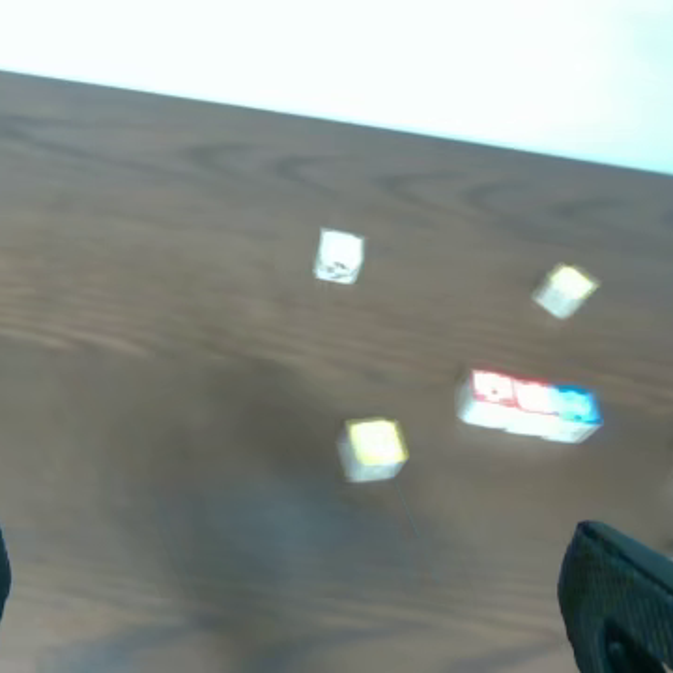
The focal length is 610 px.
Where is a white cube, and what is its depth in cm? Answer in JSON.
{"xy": [567, 286], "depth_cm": 53.3}
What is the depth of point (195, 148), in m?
0.615
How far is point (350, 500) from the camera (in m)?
0.413
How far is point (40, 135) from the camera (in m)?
0.590
